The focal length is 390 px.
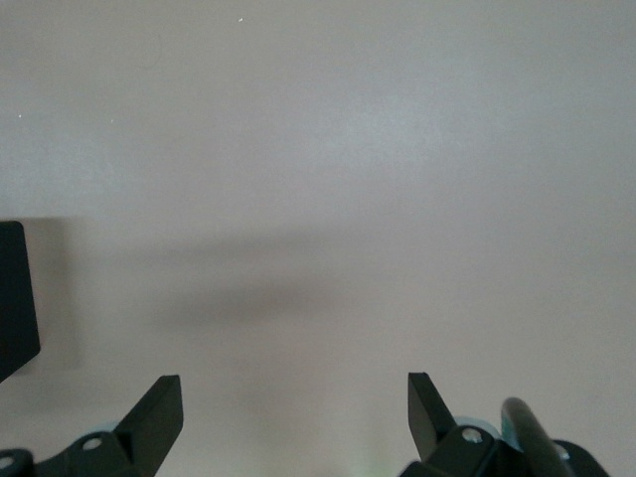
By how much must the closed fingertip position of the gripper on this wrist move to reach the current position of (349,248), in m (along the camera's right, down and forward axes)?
(0.055, -0.046, 0.432)

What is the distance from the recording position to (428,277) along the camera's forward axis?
0.601 m

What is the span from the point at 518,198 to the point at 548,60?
0.654ft

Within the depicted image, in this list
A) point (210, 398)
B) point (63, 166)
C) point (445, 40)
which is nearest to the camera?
point (445, 40)

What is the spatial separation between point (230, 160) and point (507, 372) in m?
0.556

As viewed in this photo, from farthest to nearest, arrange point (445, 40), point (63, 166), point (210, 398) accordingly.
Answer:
point (210, 398), point (63, 166), point (445, 40)

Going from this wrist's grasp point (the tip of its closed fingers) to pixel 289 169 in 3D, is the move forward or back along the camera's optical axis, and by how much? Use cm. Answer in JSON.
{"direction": "forward", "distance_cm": 41.4}

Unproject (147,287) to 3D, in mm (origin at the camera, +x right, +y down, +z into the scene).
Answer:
(-276, 76, 612)

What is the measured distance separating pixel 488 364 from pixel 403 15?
0.549 m

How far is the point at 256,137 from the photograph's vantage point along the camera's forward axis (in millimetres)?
572

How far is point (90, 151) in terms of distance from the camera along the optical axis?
1.900 ft

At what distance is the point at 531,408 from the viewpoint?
0.632m

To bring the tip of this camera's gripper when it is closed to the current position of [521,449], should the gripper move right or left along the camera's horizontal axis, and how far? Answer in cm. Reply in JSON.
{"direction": "right", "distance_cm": 6.6}

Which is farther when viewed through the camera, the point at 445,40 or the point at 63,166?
the point at 63,166

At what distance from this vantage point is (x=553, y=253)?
591 millimetres

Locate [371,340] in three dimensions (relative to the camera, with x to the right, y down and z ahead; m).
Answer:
(0.081, 0.161, 0.619)

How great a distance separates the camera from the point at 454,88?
0.555 m

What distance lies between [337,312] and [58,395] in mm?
496

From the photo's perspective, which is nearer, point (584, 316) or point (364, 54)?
point (364, 54)

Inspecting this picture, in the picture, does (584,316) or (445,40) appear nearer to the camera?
(445,40)

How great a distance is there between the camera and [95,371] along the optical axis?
2.093 feet

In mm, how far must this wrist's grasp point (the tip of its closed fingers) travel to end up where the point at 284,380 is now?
502

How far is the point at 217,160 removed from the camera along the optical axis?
22.75 inches

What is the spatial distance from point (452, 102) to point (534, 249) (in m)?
0.257

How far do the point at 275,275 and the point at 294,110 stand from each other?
251mm

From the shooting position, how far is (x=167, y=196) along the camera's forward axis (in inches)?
23.14

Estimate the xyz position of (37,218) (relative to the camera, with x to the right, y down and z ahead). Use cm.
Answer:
(-44.4, -3.4, 59.7)
